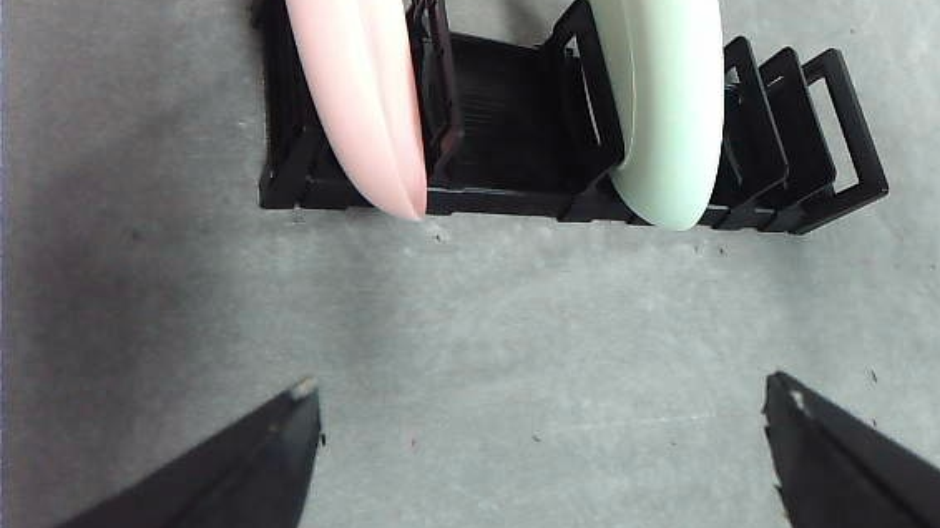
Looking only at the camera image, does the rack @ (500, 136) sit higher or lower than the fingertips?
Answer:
higher
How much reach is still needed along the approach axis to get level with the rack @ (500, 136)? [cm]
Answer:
34.3
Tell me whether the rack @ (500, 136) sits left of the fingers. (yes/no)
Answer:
yes
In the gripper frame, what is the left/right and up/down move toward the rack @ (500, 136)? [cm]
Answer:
2.8 left and 4.3 down
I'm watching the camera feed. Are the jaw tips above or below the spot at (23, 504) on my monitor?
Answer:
above
